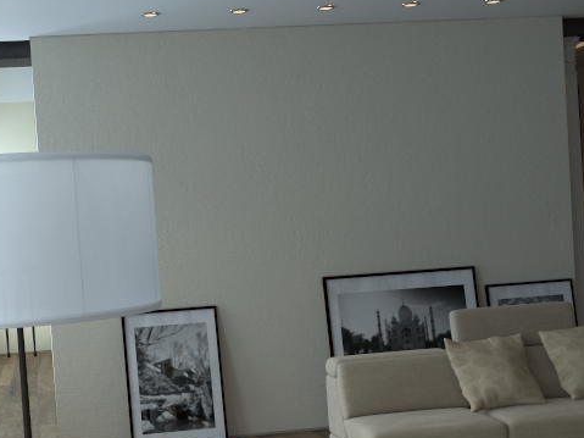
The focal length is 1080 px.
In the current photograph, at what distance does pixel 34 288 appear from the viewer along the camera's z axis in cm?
226

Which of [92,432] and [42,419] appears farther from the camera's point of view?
[42,419]

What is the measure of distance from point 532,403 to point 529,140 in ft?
8.77

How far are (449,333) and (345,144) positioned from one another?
1.61m

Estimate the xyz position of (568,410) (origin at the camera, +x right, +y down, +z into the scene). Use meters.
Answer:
(1.56, 1.09, 6.23)

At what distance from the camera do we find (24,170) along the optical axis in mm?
2258

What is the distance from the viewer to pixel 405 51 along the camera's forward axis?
8271 millimetres

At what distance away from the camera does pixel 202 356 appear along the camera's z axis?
7.80 meters

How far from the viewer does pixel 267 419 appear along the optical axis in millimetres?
7978

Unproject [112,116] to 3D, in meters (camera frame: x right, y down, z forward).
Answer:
(-1.29, -0.74, 7.76)

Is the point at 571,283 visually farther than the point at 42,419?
No

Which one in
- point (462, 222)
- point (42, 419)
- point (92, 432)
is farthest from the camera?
point (42, 419)

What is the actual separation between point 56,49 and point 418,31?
2.70 meters

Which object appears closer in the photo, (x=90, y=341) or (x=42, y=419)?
(x=90, y=341)

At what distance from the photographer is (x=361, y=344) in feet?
26.4

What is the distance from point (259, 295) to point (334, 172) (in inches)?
42.4

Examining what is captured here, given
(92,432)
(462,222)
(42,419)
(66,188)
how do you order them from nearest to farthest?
(66,188) → (92,432) → (462,222) → (42,419)

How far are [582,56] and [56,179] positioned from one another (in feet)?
31.1

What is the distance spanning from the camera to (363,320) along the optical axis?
8.08 metres

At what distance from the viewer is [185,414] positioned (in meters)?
7.69

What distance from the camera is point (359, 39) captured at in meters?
8.19

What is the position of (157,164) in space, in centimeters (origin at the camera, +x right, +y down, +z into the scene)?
(-97, -40, 783)

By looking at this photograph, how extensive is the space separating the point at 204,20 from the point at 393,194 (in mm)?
1932
